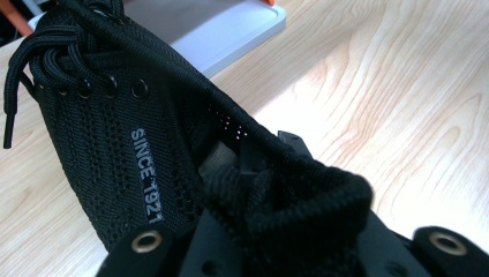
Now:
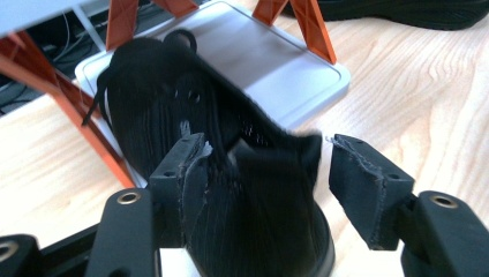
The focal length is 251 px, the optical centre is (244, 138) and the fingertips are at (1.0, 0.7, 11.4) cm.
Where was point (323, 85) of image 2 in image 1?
[262, 22]
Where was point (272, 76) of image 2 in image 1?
[217, 19]
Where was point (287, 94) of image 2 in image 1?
[231, 30]
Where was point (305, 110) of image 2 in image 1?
[246, 40]
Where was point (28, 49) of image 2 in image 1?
out of view
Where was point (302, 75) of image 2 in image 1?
[245, 16]
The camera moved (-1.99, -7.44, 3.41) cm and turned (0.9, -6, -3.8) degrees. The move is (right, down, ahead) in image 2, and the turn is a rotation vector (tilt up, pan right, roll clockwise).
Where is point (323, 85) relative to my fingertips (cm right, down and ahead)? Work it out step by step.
Match in image 1: (262, 22)
Lens distortion: small
With the camera's turn undone = (262, 22) rotated by (-0.9, 6, 3.8) degrees = (296, 27)
Shift in y = 27 - 85 = -58 px
Pixels from centre = 27 - 138 = -111 px
Depth = (focal length * move down - pixels from centre * move ahead) / shift = (251 * (-7.44) - (-111) * 3.41) / (-58) = (-1867.44 - (-378.51)) / (-58) = -1488.93 / (-58) = 25.7 cm
Right of the camera = (x - centre x) * depth / focal length = (323 - 244) * 25.7 / 251 = 8.1 cm
Down from the camera = (y - centre y) * depth / focal length = (85 - 138) * 25.7 / 251 = -5.4 cm
From the fingertips = (right, down, depth) - fingertips = (8.1, -5.4, 25.7) - (1.0, 0.7, 11.4) = (7.1, -6.1, 14.3) cm
If I closed now, would that point be between the fingertips? no
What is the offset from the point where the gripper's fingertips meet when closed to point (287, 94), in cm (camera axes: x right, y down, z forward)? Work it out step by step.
Match in image 1: (231, 30)
Lens distortion: small
With the camera's turn undone = (231, 30) rotated by (-0.9, 6, 3.8) degrees = (264, 35)
Shift in y = 35 - 94 = -59 px
Pixels from centre = 35 - 138 = -103 px
Depth = (focal length * move down - pixels from centre * move ahead) / shift = (251 * (-7.44) - (-103) * 3.41) / (-59) = (-1867.44 - (-351.23)) / (-59) = -1516.21 / (-59) = 25.7 cm
Right of the camera = (x - centre x) * depth / focal length = (287 - 244) * 25.7 / 251 = 4.4 cm
Down from the camera = (y - centre y) * depth / focal length = (94 - 138) * 25.7 / 251 = -4.5 cm
From the fingertips = (right, down, depth) - fingertips = (4.4, -4.5, 25.7) - (1.0, 0.7, 11.4) = (3.4, -5.2, 14.3) cm
If I closed now, would that point be between the fingertips? no
